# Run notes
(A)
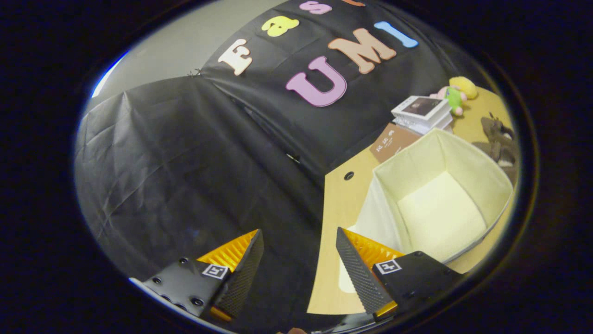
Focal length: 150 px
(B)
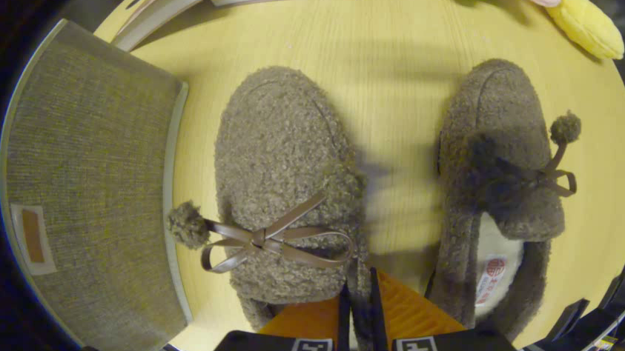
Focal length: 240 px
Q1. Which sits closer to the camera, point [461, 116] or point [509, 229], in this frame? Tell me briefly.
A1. Point [509, 229], I think.

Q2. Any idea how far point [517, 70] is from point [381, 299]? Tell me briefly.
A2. Somewhere around 0.184 m.

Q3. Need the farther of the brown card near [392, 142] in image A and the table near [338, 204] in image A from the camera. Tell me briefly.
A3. The table is the more distant one.

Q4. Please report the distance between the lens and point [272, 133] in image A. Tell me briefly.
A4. The camera is 0.921 m from point [272, 133] in image A.

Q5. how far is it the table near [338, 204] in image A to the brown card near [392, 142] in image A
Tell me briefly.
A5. It's about 0.368 m.

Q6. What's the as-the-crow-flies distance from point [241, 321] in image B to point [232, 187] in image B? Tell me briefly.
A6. That's roughly 0.146 m.

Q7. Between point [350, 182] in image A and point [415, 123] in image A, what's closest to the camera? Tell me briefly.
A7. The closer one is point [415, 123] in image A.

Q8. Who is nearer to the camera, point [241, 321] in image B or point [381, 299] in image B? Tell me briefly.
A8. Going with point [381, 299] in image B.

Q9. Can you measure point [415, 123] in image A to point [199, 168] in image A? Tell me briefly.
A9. Straight line: 0.879 m.

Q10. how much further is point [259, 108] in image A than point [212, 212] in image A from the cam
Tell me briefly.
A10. It's 0.366 m farther away.

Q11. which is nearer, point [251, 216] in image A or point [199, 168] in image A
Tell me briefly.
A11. Point [199, 168] in image A is closest.

